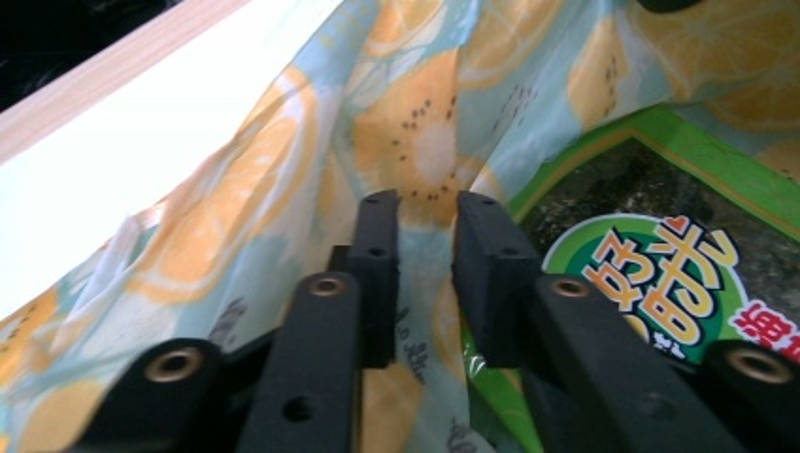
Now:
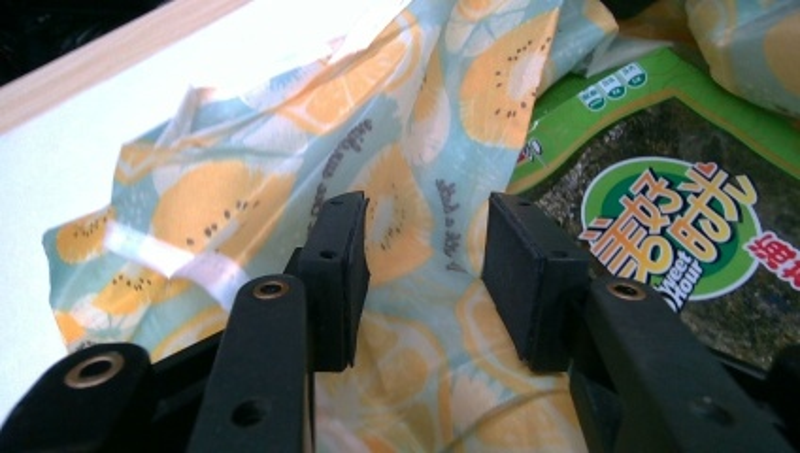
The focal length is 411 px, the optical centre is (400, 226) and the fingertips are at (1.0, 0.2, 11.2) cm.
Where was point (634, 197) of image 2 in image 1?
[599, 266]
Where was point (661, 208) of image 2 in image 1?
[630, 278]
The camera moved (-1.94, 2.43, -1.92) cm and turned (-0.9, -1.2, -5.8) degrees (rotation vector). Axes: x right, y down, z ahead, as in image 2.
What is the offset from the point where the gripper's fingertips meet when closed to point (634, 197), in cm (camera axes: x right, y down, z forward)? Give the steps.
In image 1: (599, 266)
Lens distortion: small
Without the rotation = (599, 266) rotated by (0.9, 1.2, 5.8) degrees = (605, 280)
Shift in y = 280 − 197 = 83 px
Pixels from centre = 280 − 226 = 54 px
Depth = (focal length × move down − pixels from centre × move ahead) / shift = (411 × 2.43 − 54 × (-1.92)) / 83 = (998.73 − (-103.68)) / 83 = 1102.41 / 83 = 13.3 cm
Right of the camera = (x − centre x) × depth / focal length = (634 − 400) × 13.3 / 411 = 7.6 cm
Down from the camera = (y − centre y) × depth / focal length = (197 − 226) × 13.3 / 411 = -0.9 cm
Offset = (right, down, depth) − fingertips = (7.6, -0.9, 13.3) − (1.0, 0.2, 11.2) = (6.6, -1.1, 2.1) cm
Between the fingers? no
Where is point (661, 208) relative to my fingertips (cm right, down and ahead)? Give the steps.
In image 1: (630, 278)
Lens distortion: small
Without the rotation = (630, 278) rotated by (0.9, 1.2, 5.8) degrees = (635, 296)
Shift in y = 296 − 208 = 88 px
Pixels from centre = 296 − 226 = 70 px
Depth = (focal length × move down − pixels from centre × move ahead) / shift = (411 × 2.43 − 70 × (-1.92)) / 88 = (998.73 − (-134.4)) / 88 = 1133.13 / 88 = 12.9 cm
Right of the camera = (x − centre x) × depth / focal length = (661 − 400) × 12.9 / 411 = 8.2 cm
Down from the camera = (y − centre y) × depth / focal length = (208 − 226) × 12.9 / 411 = -0.6 cm
Offset = (right, down, depth) − fingertips = (8.2, -0.6, 12.9) − (1.0, 0.2, 11.2) = (7.2, -0.8, 1.7) cm
Between the fingers? no
